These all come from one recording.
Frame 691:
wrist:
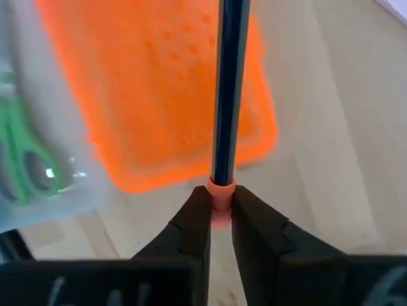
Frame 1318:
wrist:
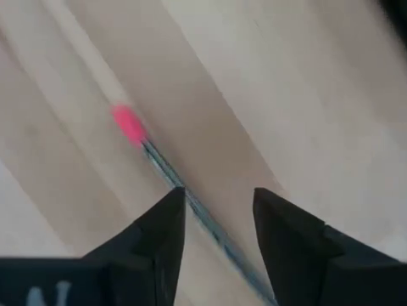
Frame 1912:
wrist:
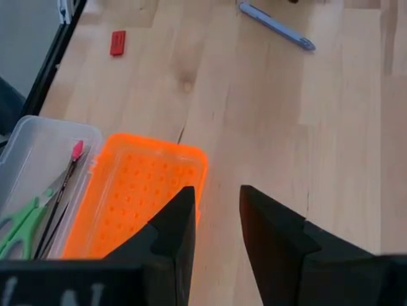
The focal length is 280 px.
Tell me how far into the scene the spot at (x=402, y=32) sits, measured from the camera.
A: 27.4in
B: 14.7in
B
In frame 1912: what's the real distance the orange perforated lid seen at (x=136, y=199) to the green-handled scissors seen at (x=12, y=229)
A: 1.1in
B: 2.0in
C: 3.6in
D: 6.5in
D
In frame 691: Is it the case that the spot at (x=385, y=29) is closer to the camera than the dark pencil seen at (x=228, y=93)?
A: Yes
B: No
B
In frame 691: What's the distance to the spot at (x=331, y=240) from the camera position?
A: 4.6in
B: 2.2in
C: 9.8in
C
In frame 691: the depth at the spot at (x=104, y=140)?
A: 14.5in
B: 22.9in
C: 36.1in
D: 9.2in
D
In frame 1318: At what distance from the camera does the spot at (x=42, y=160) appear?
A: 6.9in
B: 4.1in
A
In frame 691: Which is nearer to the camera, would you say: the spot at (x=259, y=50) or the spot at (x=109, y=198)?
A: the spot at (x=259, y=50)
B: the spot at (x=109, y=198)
A
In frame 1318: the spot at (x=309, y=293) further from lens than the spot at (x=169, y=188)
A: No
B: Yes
A
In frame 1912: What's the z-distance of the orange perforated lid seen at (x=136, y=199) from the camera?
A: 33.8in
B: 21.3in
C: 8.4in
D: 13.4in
D
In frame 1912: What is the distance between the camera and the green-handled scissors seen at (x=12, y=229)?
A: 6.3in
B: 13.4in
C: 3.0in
B
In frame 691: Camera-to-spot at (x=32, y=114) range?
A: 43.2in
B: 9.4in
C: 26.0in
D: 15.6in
B
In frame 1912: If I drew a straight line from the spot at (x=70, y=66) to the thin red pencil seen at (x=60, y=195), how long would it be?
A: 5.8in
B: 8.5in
B
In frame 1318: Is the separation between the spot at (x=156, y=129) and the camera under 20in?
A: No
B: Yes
B
